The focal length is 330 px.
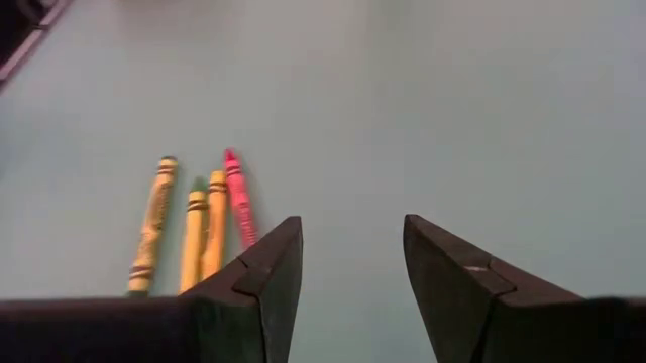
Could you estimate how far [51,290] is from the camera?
0.531 ft

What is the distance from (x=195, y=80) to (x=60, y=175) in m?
0.109

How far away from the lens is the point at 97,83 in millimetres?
258

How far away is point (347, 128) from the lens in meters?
0.200

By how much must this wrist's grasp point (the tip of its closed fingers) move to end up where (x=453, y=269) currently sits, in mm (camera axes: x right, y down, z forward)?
(19, 2, -37)

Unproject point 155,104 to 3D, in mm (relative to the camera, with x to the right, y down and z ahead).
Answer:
(-119, -55, 234)

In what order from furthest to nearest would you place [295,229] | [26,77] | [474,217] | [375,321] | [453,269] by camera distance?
[26,77]
[474,217]
[375,321]
[295,229]
[453,269]

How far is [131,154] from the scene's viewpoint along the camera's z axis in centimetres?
20.9

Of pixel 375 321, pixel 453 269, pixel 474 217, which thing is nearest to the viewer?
pixel 453 269

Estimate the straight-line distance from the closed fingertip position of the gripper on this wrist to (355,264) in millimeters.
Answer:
48

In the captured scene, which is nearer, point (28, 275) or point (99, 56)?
point (28, 275)

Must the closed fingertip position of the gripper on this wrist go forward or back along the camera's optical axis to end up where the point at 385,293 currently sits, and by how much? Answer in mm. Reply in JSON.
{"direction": "forward", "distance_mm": 33}

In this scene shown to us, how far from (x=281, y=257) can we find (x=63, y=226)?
0.574ft

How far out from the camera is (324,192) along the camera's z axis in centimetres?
17.6

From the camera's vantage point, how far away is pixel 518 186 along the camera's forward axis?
0.165 metres

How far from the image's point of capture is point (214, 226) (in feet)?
0.547

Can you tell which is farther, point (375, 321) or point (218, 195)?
point (218, 195)

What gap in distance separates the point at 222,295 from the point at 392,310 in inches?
3.93

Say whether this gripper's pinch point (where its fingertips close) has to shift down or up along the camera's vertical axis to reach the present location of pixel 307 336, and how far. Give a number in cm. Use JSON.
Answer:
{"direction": "down", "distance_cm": 4.7}

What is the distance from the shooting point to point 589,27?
0.226m

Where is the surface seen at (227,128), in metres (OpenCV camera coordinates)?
(-0.061, -0.033, 0.212)

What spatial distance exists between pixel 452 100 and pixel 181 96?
18.7 centimetres

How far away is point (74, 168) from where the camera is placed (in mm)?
208

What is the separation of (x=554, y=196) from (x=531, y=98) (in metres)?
0.069

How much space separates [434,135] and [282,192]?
0.093 m

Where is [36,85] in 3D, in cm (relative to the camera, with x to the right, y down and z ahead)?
(-23.4, -7.8, 26.6)

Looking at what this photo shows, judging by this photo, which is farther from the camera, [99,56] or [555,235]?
[99,56]
